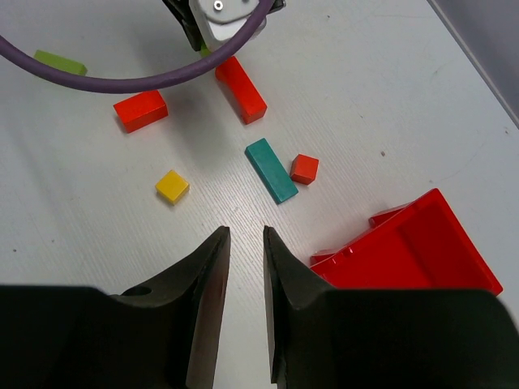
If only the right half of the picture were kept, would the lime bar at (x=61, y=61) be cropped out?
yes
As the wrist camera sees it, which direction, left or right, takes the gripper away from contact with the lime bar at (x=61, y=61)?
right
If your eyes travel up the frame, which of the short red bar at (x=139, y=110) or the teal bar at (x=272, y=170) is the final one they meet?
the short red bar
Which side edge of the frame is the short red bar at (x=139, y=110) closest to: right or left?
left
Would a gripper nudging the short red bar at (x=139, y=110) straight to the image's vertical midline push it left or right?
right
